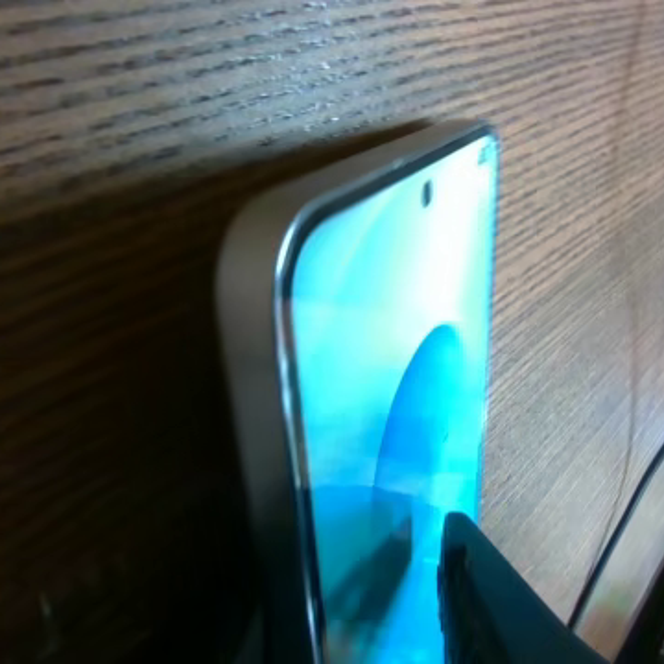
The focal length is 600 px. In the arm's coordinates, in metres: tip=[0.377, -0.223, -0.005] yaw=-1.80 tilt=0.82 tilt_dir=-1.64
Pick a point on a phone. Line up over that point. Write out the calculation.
Phone: pixel (356, 255)
Spot straight below the gripper: (355, 545)
Error right in the picture: about -0.007 m
Error up in the picture: about 0.050 m
Picture right, in the arm's axes = (cos(yaw), sin(yaw)) = (cos(-1.80), sin(-1.80)) = (-0.227, -0.974)
Picture up, in the arm's axes = (-sin(yaw), cos(yaw)) = (0.974, -0.227)
Move = error right * picture right + error up * picture up = -0.007 * (-0.227, -0.974) + 0.050 * (0.974, -0.227) = (0.050, -0.005) m
Target = tip + move = (0.377, -0.223) + (0.050, -0.005) = (0.427, -0.228) m
Length of the move = sqrt(0.050^2 + (-0.005)^2) = 0.050 m
Lined up to begin with (within 0.02 m)? 0.050 >= 0.02, so no
